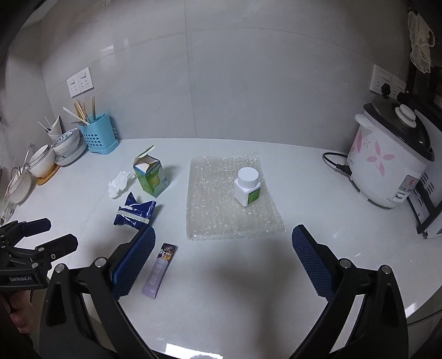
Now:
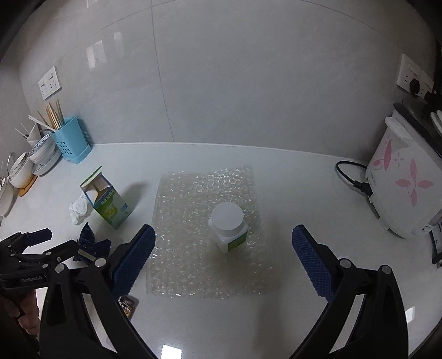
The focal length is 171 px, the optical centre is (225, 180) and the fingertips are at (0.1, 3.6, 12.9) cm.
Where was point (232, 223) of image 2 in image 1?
[251, 176]
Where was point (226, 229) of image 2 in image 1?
[248, 180]
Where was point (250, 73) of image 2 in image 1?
[256, 84]
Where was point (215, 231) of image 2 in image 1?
[239, 186]
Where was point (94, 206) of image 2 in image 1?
[144, 175]
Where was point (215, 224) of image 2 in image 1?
[241, 179]
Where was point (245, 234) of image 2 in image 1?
[259, 190]
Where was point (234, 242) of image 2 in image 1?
[252, 194]
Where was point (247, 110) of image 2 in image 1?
[254, 111]
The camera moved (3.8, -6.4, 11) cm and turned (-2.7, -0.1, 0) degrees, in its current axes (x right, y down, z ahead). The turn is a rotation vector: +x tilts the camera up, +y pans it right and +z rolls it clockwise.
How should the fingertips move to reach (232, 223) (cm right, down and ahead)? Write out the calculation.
Same point in image 1: (251, 176)
Lens distortion: small
With the camera's turn undone = (251, 176) rotated by (2.7, 0.1, 0) degrees = (251, 168)
Disparity in y = 168 - 223 = -55 px
Pixels from centre = 168 - 180 = -12 px
Depth = (focal length × move down - pixels from centre × move ahead) / disparity = (171 × (-6.4) - (-12) × 11) / (-55) = (-1094.4 - (-132)) / (-55) = -962.4 / (-55) = 17.5 cm
Right of the camera = (x - centre x) × depth / focal length = (232 - 225) × 17.5 / 171 = 0.7 cm
Down from the camera = (y - centre y) × depth / focal length = (223 - 180) × 17.5 / 171 = 4.4 cm
Offset = (right, down, depth) - fingertips = (0.7, 4.4, 17.5) - (0.1, 3.6, 12.9) = (0.6, 0.8, 4.6) cm
Would closing now pinch that exact spot? no
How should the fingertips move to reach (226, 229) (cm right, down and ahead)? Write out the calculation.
Same point in image 1: (248, 180)
Lens distortion: small
With the camera's turn undone = (248, 180) rotated by (2.7, 0.1, 0) degrees = (248, 172)
Disparity in y = 172 - 229 = -57 px
Pixels from centre = 172 - 180 = -8 px
Depth = (focal length × move down - pixels from centre × move ahead) / disparity = (171 × (-6.4) - (-8) × 11) / (-57) = (-1094.4 - (-88)) / (-57) = -1006.4 / (-57) = 17.7 cm
Right of the camera ≈ 0.2 cm
Down from the camera ≈ 5.3 cm
Offset = (right, down, depth) - fingertips = (0.2, 5.3, 17.7) - (0.1, 3.6, 12.9) = (0.1, 1.7, 4.8) cm
Would closing now pinch that exact spot? no
